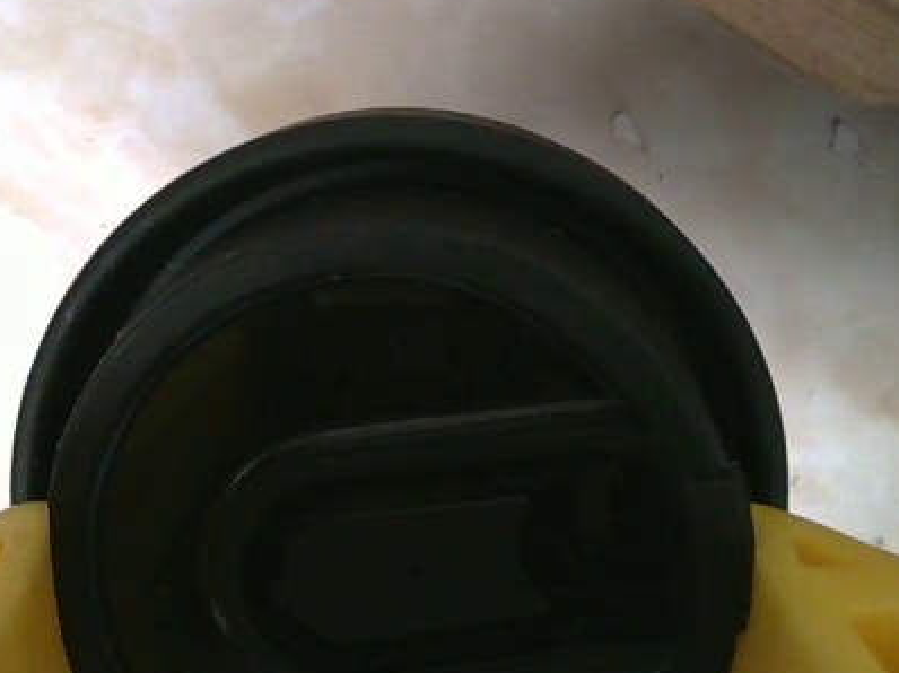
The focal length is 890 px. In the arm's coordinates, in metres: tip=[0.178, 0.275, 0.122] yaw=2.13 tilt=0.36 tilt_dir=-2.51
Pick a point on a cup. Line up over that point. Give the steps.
Cup: pixel (389, 355)
Where the gripper would land: (395, 564)
Error right in the picture ~ 0.000 m
Error up in the picture ~ 0.024 m
Picture right, in the arm's axes = (cos(yaw), sin(yaw)) = (cos(2.13), sin(2.13)) = (-0.531, 0.848)
Picture up, in the arm's axes = (-sin(yaw), cos(yaw)) = (-0.848, -0.531)
Move = error right * picture right + error up * picture up = 0.000 * (-0.531, 0.848) + 0.024 * (-0.848, -0.531) = (-0.020, -0.013) m
Goal = tip + move = (0.178, 0.275) + (-0.020, -0.013) = (0.158, 0.262) m
Distance to move = sqrt((-0.020)**2 + (-0.013)**2) = 0.024 m
Lined up before moving (within 0.02 m)? 0.024 >= 0.02, so no
